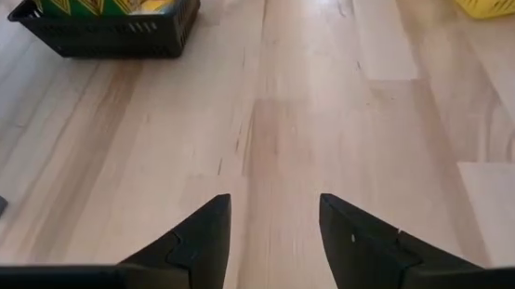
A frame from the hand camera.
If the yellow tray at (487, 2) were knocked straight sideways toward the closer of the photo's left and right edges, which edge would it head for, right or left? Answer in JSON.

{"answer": "right"}

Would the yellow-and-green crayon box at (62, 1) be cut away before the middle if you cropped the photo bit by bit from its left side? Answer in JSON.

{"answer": "yes"}

